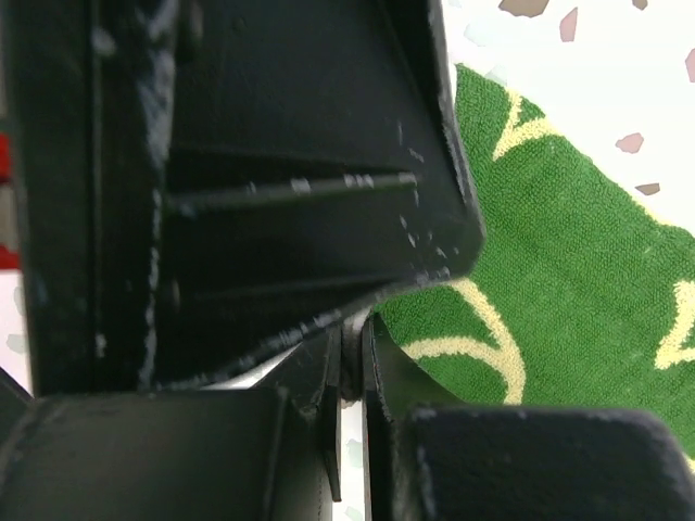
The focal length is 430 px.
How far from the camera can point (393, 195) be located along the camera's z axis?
0.073 metres

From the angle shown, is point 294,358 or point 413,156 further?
point 294,358

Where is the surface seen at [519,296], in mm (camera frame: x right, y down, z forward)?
(65, 12, 169)

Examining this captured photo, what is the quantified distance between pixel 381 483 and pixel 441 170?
5.3 cm

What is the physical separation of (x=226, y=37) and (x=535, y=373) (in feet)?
0.549

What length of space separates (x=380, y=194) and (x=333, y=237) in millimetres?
11

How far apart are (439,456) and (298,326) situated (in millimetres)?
41

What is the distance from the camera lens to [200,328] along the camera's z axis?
5.9cm

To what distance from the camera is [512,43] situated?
174 millimetres

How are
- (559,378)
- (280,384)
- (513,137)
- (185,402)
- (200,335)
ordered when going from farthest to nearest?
(559,378) > (513,137) > (280,384) > (200,335) > (185,402)

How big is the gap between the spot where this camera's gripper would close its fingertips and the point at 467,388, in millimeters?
64

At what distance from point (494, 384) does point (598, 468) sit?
0.503 feet

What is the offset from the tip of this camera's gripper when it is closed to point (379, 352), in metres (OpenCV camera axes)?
(0.007, 0.002, -0.048)

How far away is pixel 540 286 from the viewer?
16.7 centimetres

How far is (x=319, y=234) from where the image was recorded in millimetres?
67

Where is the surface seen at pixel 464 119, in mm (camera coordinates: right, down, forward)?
(36, -50, 143)

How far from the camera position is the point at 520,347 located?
0.565 ft

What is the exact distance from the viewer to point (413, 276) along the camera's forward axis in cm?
8.6

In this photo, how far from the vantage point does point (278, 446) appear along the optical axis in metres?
0.038

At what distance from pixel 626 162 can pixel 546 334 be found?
3.15 inches

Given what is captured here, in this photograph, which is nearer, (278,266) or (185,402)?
(185,402)

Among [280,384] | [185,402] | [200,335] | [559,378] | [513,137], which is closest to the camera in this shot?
[185,402]

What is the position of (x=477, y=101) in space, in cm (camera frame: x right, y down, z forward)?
(4.1, -5.6, 14.3)

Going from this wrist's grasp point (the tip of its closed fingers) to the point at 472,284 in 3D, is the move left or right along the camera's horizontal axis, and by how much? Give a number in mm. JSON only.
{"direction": "right", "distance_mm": 48}

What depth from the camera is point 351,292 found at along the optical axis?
7.6 cm

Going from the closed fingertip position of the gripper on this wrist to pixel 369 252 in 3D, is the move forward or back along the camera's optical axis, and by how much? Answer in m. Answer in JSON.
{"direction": "back", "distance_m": 0.074}

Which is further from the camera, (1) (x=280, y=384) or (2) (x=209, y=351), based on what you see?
(1) (x=280, y=384)
